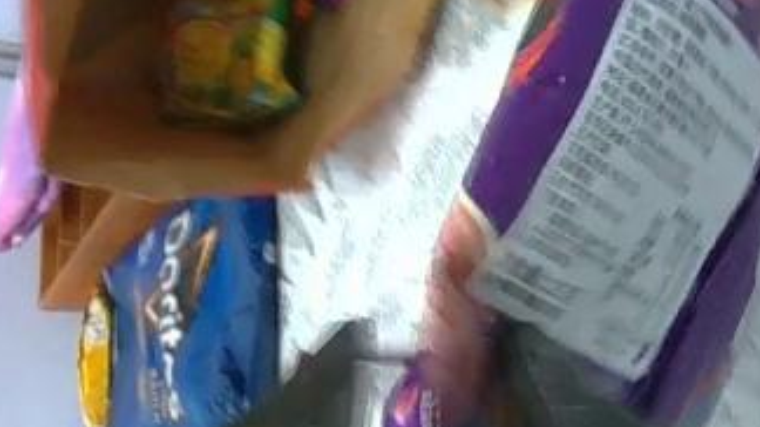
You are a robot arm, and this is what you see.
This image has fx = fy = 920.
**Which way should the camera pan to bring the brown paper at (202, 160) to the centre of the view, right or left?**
left

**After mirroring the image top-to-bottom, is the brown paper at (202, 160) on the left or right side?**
left

